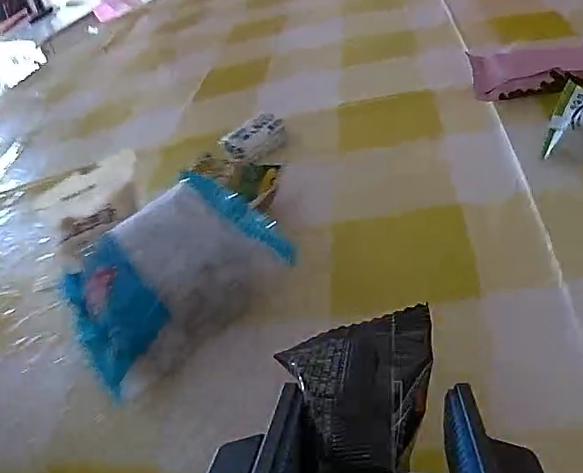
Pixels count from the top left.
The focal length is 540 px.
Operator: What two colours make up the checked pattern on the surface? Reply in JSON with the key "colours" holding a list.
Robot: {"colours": ["yellow", "white"]}
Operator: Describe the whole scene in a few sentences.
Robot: Several small packets are scattered over a yellow and white checked surface that looks like a tablecloth. A dark, crinkly packet is between the dark fingers of a gripper at the bottom, and a packet with blue ends and a pale middle lies to the left. Other small packets are further back and at the right edge, and parts of the view are blurry.
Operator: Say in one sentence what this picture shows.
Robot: A gripper's dark fingers are on either side of a black packet, with other small packets lying around on a checked cloth.
Operator: how far away is the pink packet at (x=536, y=70) from the black snack packet at (x=369, y=396)
Tell me briefly.
Robot: Estimated: 23.1 cm.
